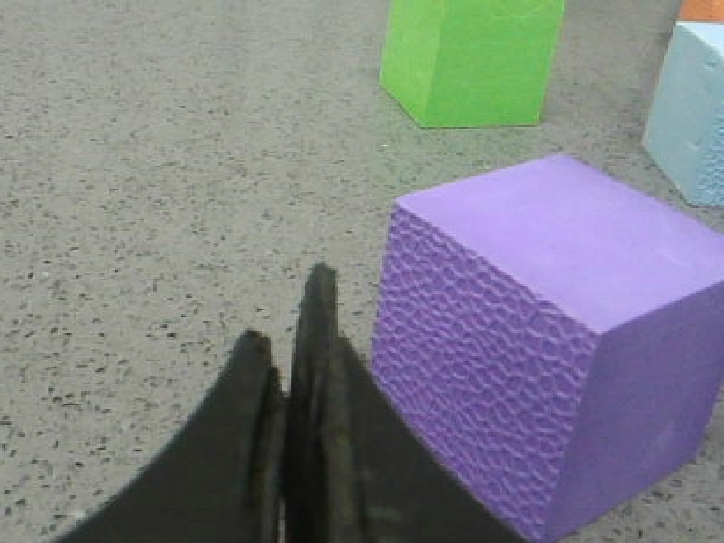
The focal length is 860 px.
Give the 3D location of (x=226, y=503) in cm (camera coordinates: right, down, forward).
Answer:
(-1.2, 2.0, 7.5)

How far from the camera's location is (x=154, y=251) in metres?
0.278

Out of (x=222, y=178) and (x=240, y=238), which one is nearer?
(x=240, y=238)

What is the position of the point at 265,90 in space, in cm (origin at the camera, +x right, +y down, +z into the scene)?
(-4.8, -8.9, 41.8)

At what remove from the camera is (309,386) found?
112mm

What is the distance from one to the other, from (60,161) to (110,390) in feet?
0.455

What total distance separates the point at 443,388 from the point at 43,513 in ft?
0.300

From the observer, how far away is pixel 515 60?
39.4cm

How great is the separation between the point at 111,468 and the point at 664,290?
126 mm

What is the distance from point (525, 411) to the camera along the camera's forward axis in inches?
7.25

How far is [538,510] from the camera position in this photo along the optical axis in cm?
18.8

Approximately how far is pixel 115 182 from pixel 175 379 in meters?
0.118

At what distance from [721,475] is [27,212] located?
224 millimetres

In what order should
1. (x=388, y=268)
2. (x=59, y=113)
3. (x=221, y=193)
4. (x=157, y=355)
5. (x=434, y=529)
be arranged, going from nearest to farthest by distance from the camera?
(x=434, y=529) → (x=388, y=268) → (x=157, y=355) → (x=221, y=193) → (x=59, y=113)

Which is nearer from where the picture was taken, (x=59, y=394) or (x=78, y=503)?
(x=78, y=503)

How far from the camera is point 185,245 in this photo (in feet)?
0.932

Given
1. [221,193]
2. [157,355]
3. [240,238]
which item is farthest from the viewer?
[221,193]

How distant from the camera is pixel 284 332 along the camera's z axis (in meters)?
0.252

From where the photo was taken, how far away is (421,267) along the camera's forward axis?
0.200m

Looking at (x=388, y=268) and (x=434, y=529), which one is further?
(x=388, y=268)

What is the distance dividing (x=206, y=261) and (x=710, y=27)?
24.1 centimetres

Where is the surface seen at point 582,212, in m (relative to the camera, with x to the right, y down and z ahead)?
(0.051, -0.014, 0.206)

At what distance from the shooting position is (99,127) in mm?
357
